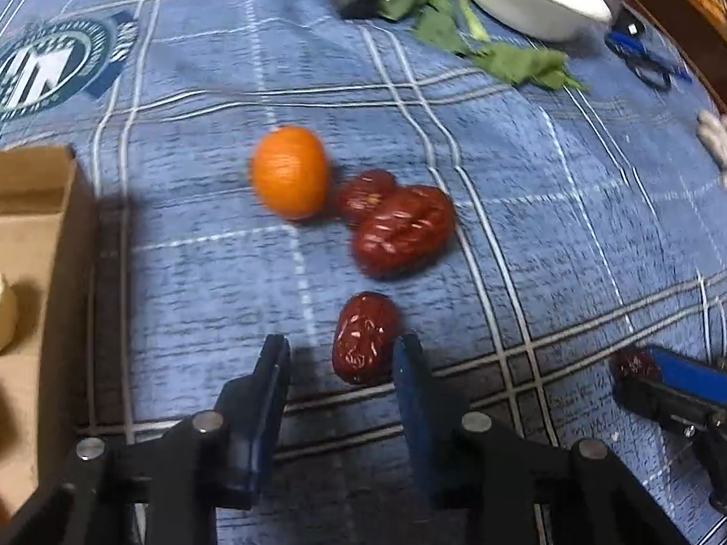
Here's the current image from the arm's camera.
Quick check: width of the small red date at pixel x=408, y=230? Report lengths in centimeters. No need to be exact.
My estimate is 3 cm.

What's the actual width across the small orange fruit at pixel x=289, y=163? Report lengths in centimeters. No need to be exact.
roughly 3 cm

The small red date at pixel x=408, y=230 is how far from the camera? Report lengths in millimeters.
Estimated at 136 mm.

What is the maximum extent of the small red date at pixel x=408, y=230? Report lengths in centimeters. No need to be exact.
I'd guess 4 cm.

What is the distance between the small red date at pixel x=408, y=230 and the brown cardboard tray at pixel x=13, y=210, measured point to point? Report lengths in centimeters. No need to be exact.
Just about 17 cm.

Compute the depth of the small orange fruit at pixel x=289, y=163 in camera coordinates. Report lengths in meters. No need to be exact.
Roughly 0.13 m from the viewpoint.

